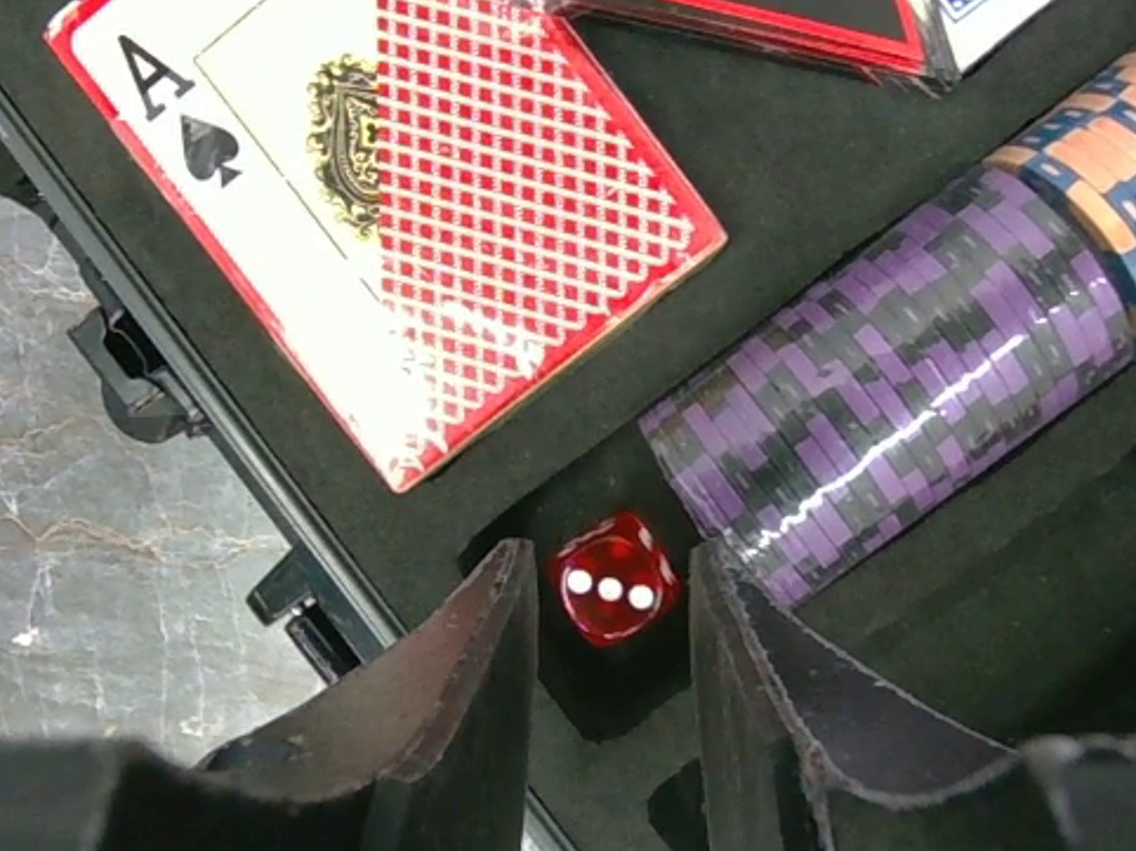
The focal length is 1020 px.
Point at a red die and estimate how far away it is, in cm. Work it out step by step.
Pixel: (611, 569)
Edge pixels: (586, 535), (645, 629)
Span in the image = √((645 − 586)² + (629 − 535)²) = 111 px
Physical span ≈ 1.8 cm
Depth = focal length × physical span ÷ span in the image = 1020 × 1.8 ÷ 111 = 16.5 cm
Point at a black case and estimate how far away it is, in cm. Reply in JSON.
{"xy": [1042, 611], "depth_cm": 18.6}
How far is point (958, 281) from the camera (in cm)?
14.5
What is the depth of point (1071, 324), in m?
0.144
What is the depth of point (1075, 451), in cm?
16.0
